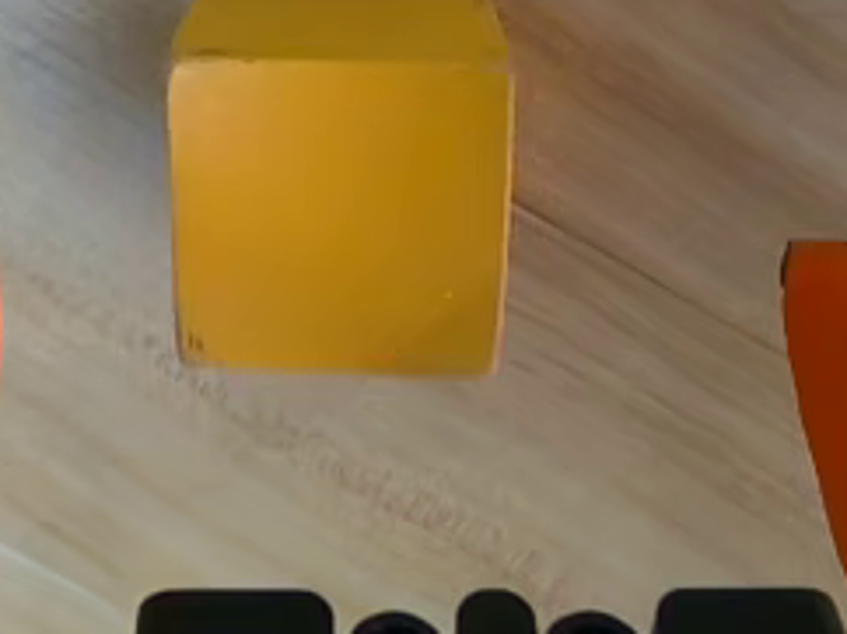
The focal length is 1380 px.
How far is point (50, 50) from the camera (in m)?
0.191
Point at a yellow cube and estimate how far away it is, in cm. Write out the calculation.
Location: (341, 166)
Opposite edges: (173, 175), (512, 175)
Apparent size = 512 - 173 = 339 px
True size ≈ 3.8 cm
Distance = focal length · true size / apparent size = 1380 · 3.8 / 339 = 15.5 cm
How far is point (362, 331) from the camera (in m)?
0.162
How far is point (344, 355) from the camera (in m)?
0.163
